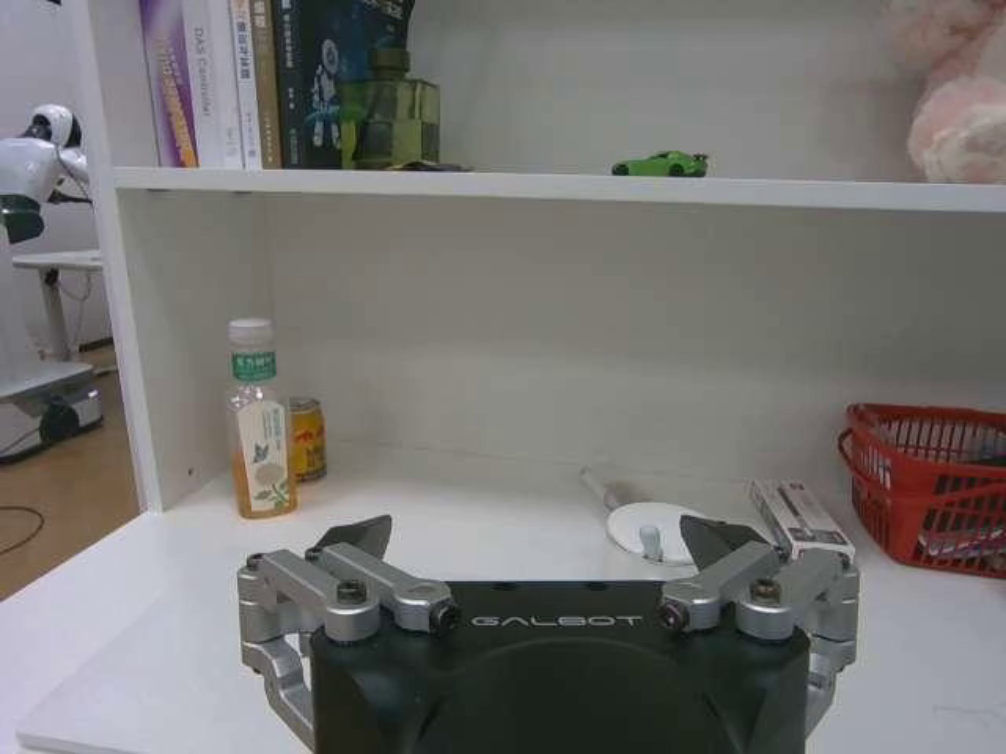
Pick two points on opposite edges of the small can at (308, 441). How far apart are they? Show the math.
Actual size ~ 9.6 cm
Edges: (306, 397), (310, 479)
Size in the image = sqrt((310 - 306)**2 + (479 - 397)**2) = 82 px
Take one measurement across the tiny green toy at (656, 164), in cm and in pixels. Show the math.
Actual size ~ 7.7 cm
Edges: (616, 164), (708, 164)
Size in the image = 708 - 616 = 92 px
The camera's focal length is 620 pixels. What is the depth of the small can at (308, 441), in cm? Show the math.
Distance = focal length * actual size / size in the image = 620 * 9.6 / 82 = 72.6 cm
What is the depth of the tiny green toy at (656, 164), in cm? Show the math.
Distance = focal length * actual size / size in the image = 620 * 7.7 / 92 = 51.9 cm
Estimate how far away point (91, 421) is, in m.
2.873
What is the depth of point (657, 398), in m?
0.754
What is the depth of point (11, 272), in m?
2.462
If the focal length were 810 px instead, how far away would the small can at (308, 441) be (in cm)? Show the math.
Distance = focal length * actual size / size in the image = 810 * 9.6 / 82 = 94.8 cm
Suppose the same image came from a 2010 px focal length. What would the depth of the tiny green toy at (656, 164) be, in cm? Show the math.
Distance = focal length * actual size / size in the image = 2010 * 7.7 / 92 = 168.2 cm
